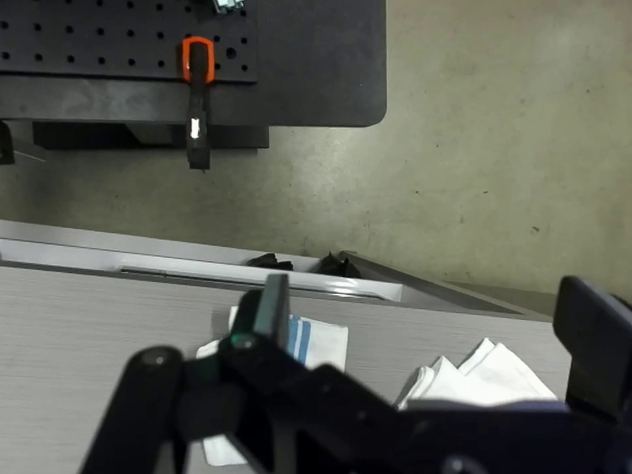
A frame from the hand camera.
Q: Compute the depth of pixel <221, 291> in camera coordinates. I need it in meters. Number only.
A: 0.56
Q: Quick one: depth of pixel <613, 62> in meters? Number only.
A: 1.63
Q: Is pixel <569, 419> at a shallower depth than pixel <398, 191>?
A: yep
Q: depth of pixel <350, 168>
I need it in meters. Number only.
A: 1.49
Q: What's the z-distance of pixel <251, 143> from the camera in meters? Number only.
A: 1.44
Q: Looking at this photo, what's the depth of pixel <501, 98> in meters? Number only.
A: 1.56
